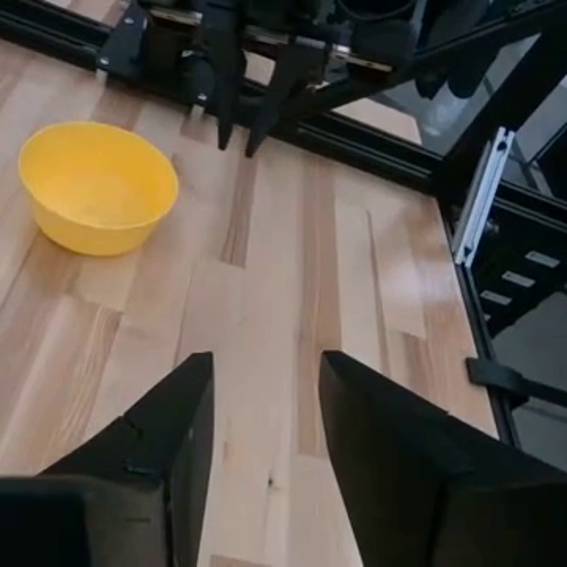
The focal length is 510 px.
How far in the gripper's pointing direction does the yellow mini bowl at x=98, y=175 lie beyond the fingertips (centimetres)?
34.5 centimetres ahead.
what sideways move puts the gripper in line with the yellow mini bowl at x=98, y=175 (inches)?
It's 4.7 inches left.
